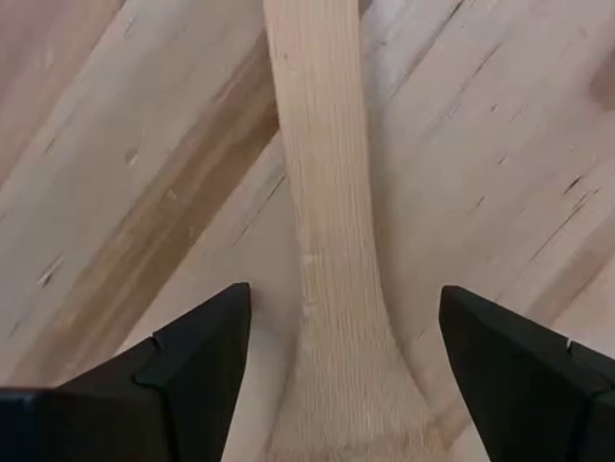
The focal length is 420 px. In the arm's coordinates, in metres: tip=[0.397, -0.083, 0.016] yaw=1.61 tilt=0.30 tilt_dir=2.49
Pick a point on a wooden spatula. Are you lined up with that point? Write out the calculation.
Wooden spatula: pixel (328, 220)
Where the gripper would land: (343, 307)
Offset right in the image ≈ -0.005 m
Offset up in the image ≈ 0.023 m
Image right, in the arm's axes = (cos(yaw), sin(yaw)) = (cos(1.61), sin(1.61)) = (-0.039, 0.999)
Image up, in the arm's axes = (-sin(yaw), cos(yaw)) = (-0.999, -0.039)
Move = offset right · image right + offset up · image up = -0.005 · (-0.039, 0.999) + 0.023 · (-0.999, -0.039) = (-0.023, -0.006) m
Goal = tip + move = (0.397, -0.083) + (-0.023, -0.006) = (0.374, -0.089) m
Distance to move = √((-0.023)² + (-0.006)²) = 0.024 m
Lined up (within 0.02 m)? 0.024 ≥ 0.02, so no
